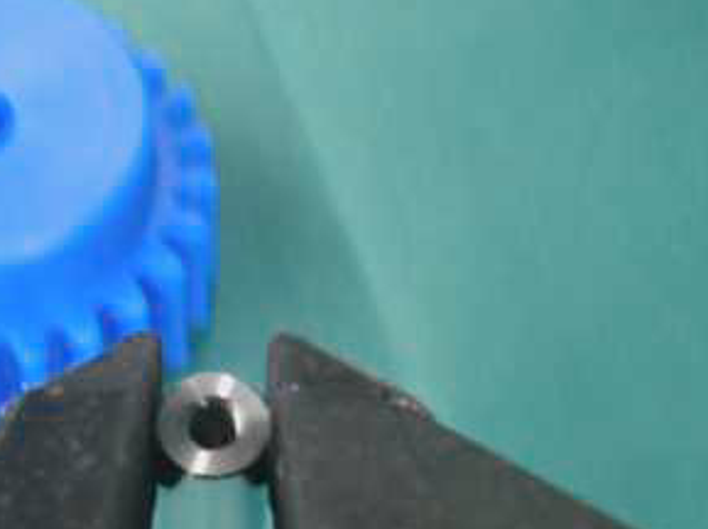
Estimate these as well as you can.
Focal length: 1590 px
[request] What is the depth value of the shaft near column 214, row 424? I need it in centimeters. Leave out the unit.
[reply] 14.1
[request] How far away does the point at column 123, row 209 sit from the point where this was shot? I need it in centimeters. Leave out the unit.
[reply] 25.4
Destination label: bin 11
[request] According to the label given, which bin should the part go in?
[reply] The part should go in bin 11.
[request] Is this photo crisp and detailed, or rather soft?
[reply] The photo is rather soft and blurry, with little fine detail.
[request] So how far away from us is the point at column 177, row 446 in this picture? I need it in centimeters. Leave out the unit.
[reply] 13.6
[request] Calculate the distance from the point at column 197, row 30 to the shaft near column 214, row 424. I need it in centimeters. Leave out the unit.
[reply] 19.9
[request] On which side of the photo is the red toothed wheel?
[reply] The left, but it's blue, not red.
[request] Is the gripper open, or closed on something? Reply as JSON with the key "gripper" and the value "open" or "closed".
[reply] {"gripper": "closed"}
